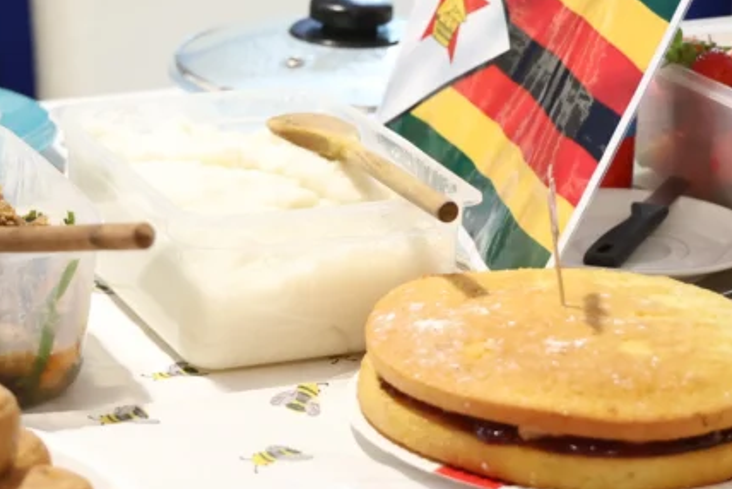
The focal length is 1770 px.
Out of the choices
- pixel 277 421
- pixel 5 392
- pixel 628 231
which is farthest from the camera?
pixel 628 231

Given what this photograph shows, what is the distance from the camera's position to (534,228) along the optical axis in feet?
3.70

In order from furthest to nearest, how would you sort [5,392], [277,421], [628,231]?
[628,231] → [277,421] → [5,392]

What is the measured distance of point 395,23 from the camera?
4.88ft

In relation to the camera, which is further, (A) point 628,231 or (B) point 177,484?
(A) point 628,231

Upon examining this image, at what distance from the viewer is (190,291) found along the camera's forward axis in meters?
1.04

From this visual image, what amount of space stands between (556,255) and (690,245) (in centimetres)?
21

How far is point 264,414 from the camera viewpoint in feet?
3.26

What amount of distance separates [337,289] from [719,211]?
323 millimetres

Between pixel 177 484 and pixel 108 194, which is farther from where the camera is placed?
pixel 108 194

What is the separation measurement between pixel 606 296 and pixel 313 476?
0.68 feet

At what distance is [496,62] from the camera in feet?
4.03

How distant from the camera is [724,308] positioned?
1004 mm

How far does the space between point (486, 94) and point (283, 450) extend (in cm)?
38

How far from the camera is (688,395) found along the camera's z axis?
2.88 ft

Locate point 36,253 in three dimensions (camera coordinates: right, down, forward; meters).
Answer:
(-0.17, 0.00, 0.93)

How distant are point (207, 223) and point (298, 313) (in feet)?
0.25

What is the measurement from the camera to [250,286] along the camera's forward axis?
1.03 m

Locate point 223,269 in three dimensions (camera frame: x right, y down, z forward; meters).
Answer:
(-0.08, 0.01, 1.04)

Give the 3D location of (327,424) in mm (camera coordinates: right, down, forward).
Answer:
(-21, 99, 978)

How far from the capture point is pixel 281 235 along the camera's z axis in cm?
104

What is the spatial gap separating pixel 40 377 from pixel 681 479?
1.17 ft
